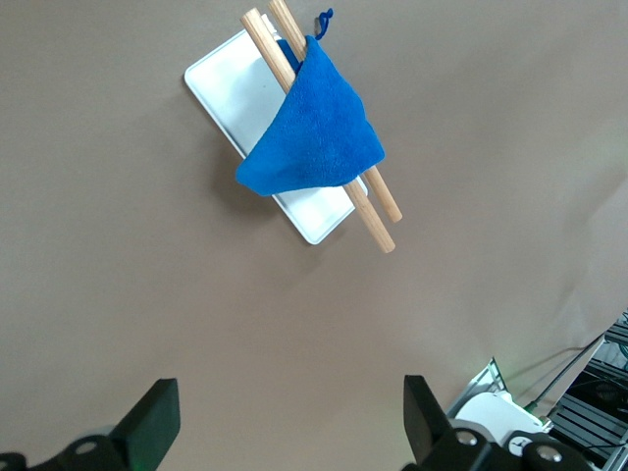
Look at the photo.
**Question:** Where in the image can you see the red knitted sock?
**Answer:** I can't answer that: there isn't a red knitted sock in the photo.

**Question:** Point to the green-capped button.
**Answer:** I don't see the green-capped button anywhere in the frame.

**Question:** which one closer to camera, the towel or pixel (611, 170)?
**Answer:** The towel is nearer the lens.

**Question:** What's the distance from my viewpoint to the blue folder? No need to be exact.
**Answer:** I don't see a blue folder.

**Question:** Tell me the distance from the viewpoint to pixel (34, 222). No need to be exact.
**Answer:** The depth is 344 mm.

